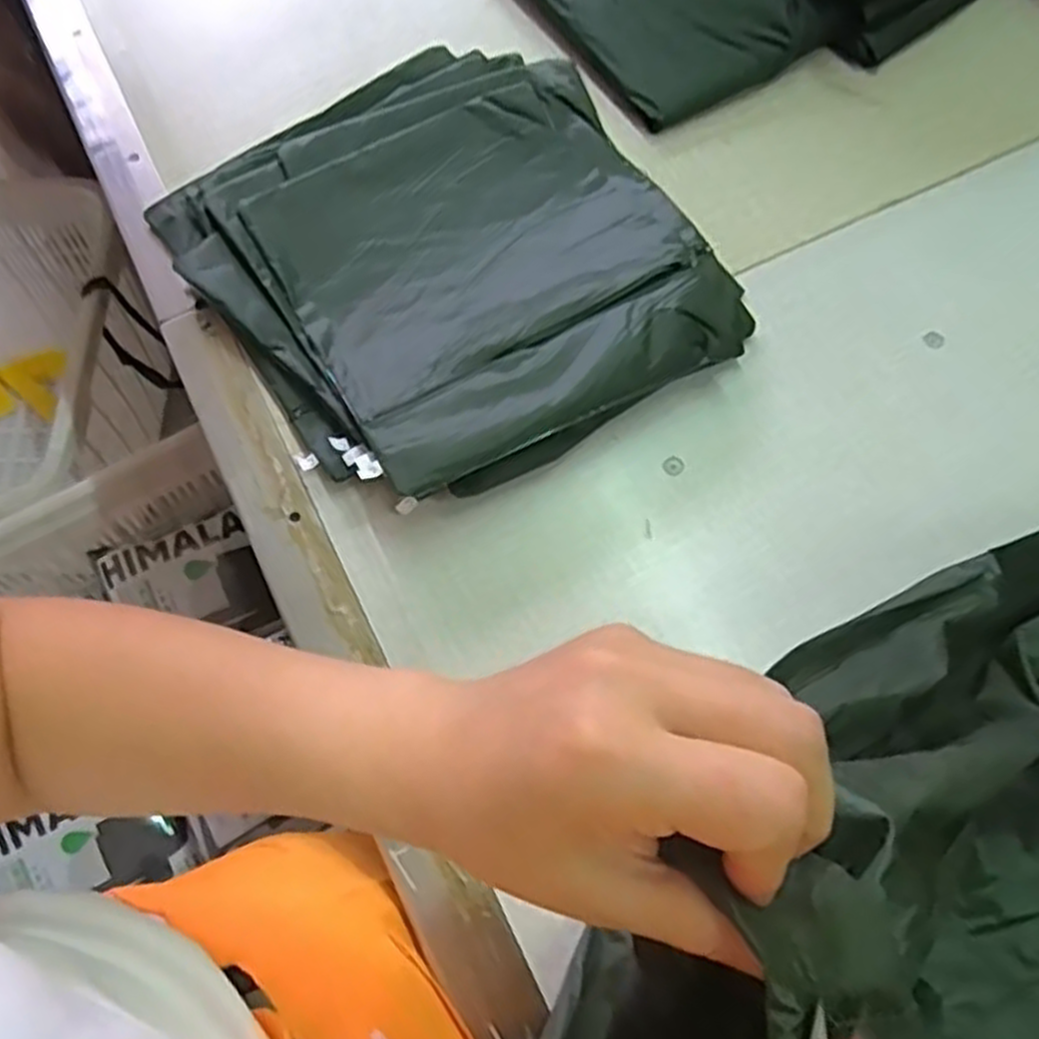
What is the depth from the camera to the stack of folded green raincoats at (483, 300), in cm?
61.2
